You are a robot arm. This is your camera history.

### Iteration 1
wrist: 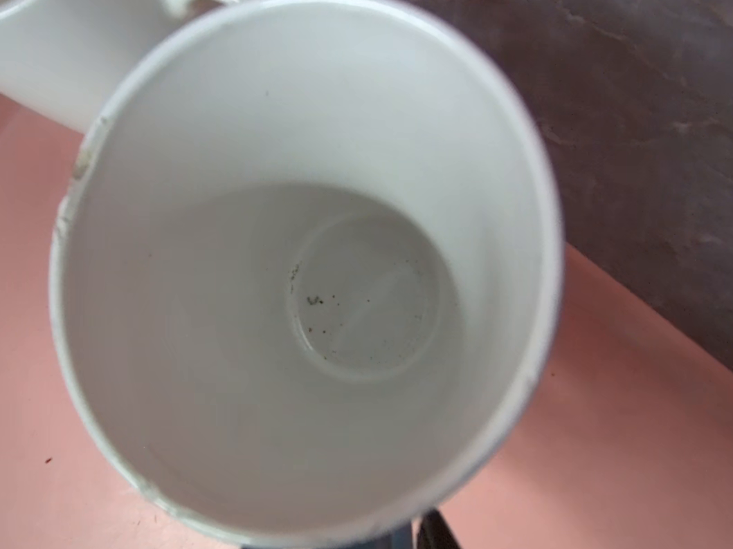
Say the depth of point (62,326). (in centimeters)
Somewhere near 7.5 cm.

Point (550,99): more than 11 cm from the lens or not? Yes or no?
Yes.


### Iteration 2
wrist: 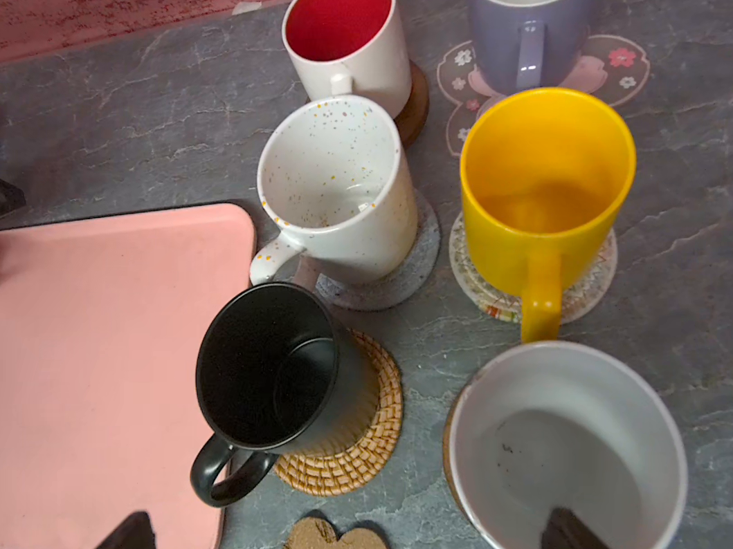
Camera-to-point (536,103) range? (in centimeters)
That's 25.5 cm.

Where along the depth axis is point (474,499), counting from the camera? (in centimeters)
The depth is 19.0 cm.

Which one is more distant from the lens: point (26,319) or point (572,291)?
That's point (26,319).

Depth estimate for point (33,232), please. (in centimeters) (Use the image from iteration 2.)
Roughly 44.7 cm.

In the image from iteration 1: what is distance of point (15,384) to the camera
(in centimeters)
18.7 cm.

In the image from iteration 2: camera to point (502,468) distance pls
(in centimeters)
26.9 cm or so.

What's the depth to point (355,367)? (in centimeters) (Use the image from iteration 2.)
Somewhere near 25.9 cm.

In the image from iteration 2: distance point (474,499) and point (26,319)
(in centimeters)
Roughly 42.8 cm in a straight line.

